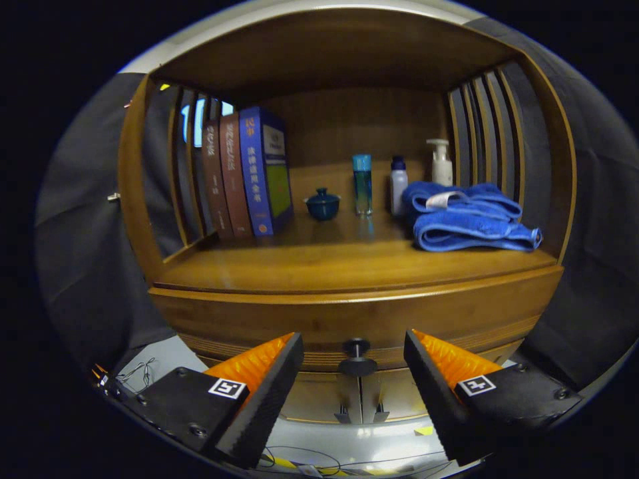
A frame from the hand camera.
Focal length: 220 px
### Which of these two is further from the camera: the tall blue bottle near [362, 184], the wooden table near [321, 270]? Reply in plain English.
From the camera's viewpoint, the farther of the tall blue bottle near [362, 184] and the wooden table near [321, 270] is the tall blue bottle.

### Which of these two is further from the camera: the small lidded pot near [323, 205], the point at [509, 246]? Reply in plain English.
From the camera's viewpoint, the farther of the small lidded pot near [323, 205] and the point at [509, 246] is the small lidded pot near [323, 205].

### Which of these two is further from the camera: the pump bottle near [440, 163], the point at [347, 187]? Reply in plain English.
From the camera's viewpoint, the farther of the pump bottle near [440, 163] and the point at [347, 187] is the point at [347, 187].

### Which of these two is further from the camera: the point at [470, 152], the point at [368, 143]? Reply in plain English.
From the camera's viewpoint, the farther of the point at [470, 152] and the point at [368, 143] is the point at [368, 143].

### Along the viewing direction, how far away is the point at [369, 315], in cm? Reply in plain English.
Along the camera's viewing axis, the point at [369, 315] is 17.5 cm out.

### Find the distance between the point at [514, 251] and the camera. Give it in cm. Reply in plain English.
Relative to the camera, the point at [514, 251] sits at a depth of 19.1 cm.

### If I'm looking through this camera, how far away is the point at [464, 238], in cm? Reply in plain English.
Looking through the camera, the point at [464, 238] is about 21.8 cm away.

